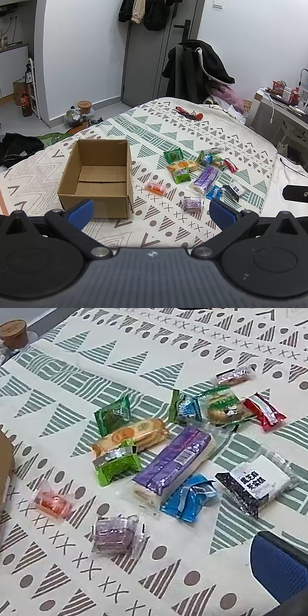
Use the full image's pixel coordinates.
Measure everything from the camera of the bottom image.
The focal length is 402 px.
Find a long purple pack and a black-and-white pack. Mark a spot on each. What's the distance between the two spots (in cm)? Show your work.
Long purple pack: at (174, 464), depth: about 46.3 cm
Black-and-white pack: at (258, 483), depth: about 41.8 cm
Difference across the image: about 8.8 cm
Depth difference = 46.3 - 41.8 = 4.5 cm
Straight-line distance = sqrt(difference across the image^2 + depth difference^2) = sqrt(8.8^2 + 4.5^2) = 9.9 cm
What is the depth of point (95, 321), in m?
0.839
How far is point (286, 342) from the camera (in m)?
0.619
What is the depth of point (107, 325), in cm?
81.0
